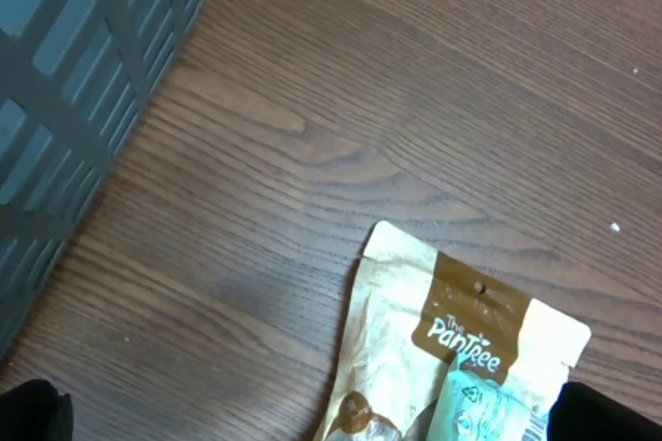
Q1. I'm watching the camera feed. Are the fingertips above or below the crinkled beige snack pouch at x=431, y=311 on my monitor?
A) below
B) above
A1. A

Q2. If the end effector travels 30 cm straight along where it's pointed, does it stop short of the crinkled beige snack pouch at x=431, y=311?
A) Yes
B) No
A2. B

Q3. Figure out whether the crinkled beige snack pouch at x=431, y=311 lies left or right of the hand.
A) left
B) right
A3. B

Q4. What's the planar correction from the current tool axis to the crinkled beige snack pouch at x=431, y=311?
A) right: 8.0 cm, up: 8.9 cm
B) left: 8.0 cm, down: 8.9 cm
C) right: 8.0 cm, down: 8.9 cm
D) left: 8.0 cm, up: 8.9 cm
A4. C

